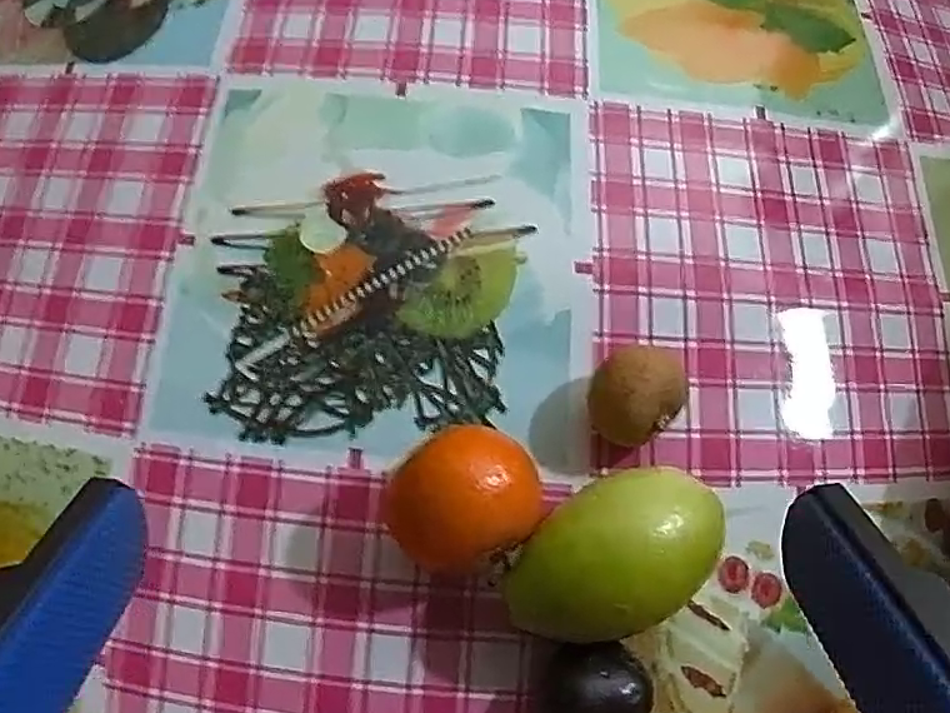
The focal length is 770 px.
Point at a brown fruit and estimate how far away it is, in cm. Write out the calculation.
Location: (635, 385)
Edge pixels: (637, 345), (637, 444)
Apparent size = 444 - 345 = 99 px
Actual size ~ 2.5 cm
Distance from the camera = focal length * actual size / apparent size = 770 * 2.5 / 99 = 19.4 cm
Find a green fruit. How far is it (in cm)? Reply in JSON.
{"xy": [629, 549], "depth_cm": 15.5}
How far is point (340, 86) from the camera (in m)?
0.25
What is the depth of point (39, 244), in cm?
22.0
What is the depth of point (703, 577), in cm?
16.1
